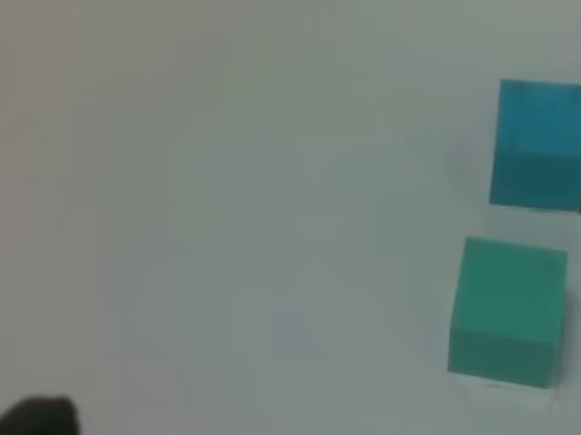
Would the blue block located at (543, 119) be on the right or left hand side of a person facing the camera head-on?
left
In image coordinates where y increases downward, which object has the bigger y value: the blue block located at (543, 119) or the teal-green cube located at (512, 285)?
the teal-green cube
